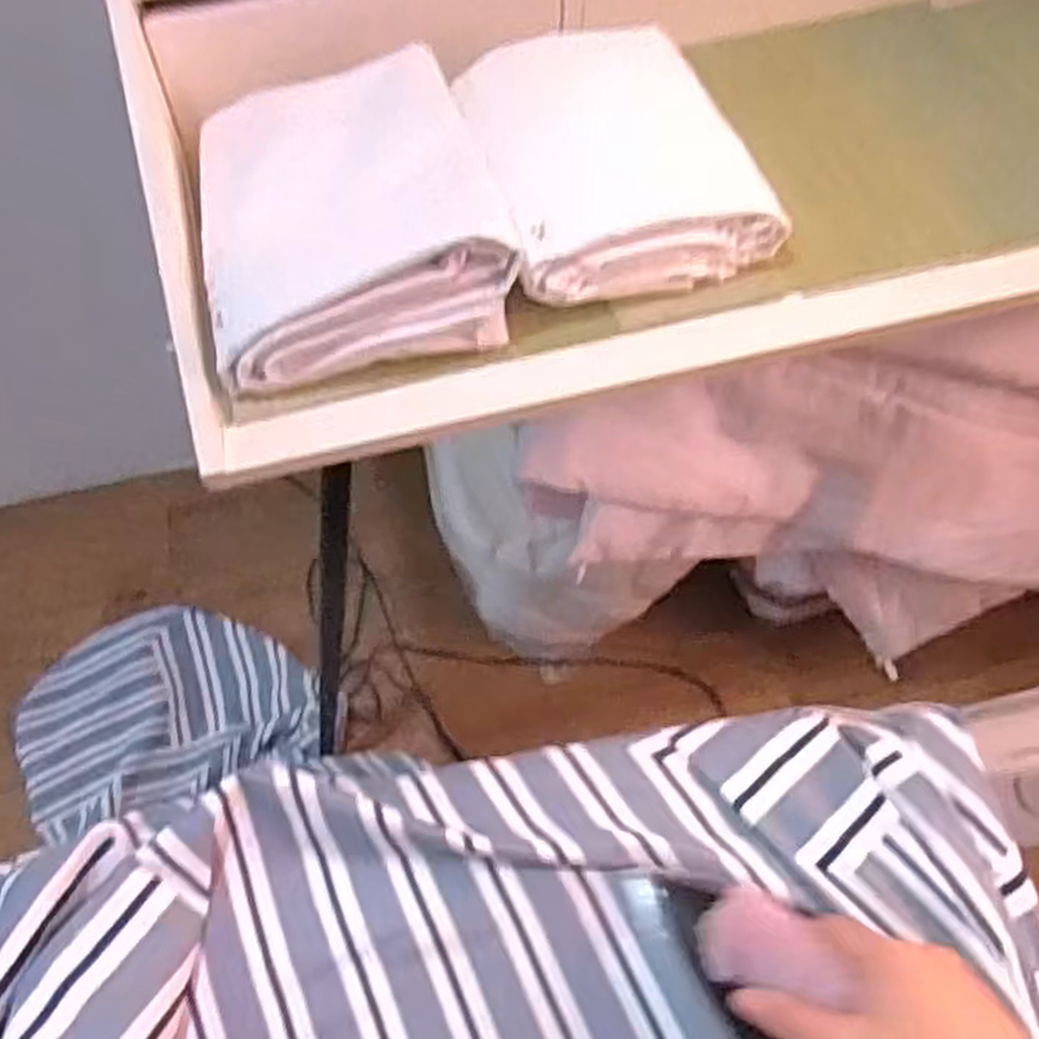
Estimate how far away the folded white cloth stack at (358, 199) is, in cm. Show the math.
Edges: (203, 287), (513, 224)
True size ≈ 25.0 cm
Size in pixels = sqrt((513 - 203)^2 + (287 - 224)^2) = 316 px
Focal length ≈ 910 px
Distance = focal length * true size / size in pixels = 910 * 25.0 / 316 = 72.0 cm
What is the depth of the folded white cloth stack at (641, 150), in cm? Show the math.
Edges: (570, 32), (664, 294)
True size ≈ 23.0 cm
Size in pixels = sqrt((664 - 570)^2 + (294 - 32)^2) = 278 px
Distance = focal length * true size / size in pixels = 910 * 23.0 / 278 = 75.3 cm
